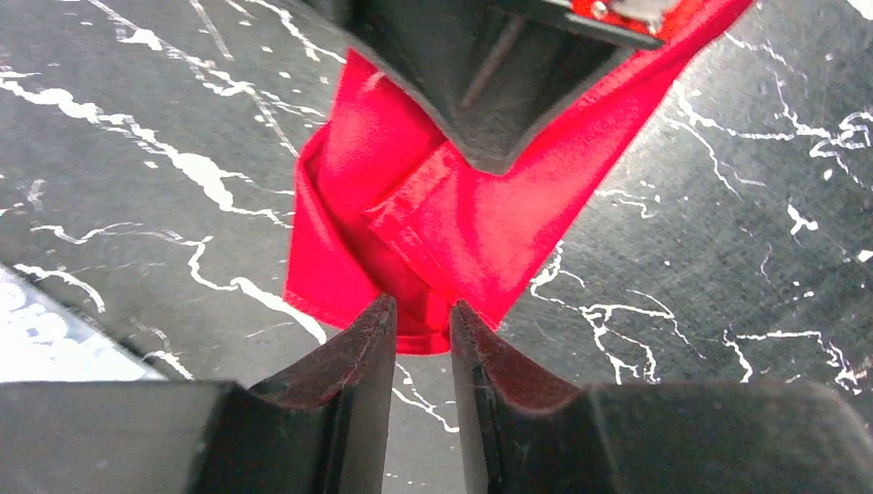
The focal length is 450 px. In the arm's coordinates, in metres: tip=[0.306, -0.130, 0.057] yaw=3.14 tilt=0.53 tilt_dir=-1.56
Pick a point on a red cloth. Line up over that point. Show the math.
Red cloth: at (431, 232)
Spot straight below the gripper: (422, 273)
Offset right in the picture: about 0.003 m
Offset up in the picture: about 0.017 m
Picture right, in the arm's axes = (cos(yaw), sin(yaw)) = (cos(3.14), sin(3.14)) = (-1.000, 0.002)
Picture up, in the arm's axes = (-sin(yaw), cos(yaw)) = (-0.002, -1.000)
Move = offset right * picture right + offset up * picture up = 0.003 * (-1.000, 0.002) + 0.017 * (-0.002, -1.000) = (-0.003, -0.017) m
Goal = tip + move = (0.306, -0.130) + (-0.003, -0.017) = (0.303, -0.147) m
Distance to move = sqrt((-0.003)^2 + (-0.017)^2) = 0.017 m
Lined up before moving (within 0.02 m)? 0.017 < 0.02, so yes
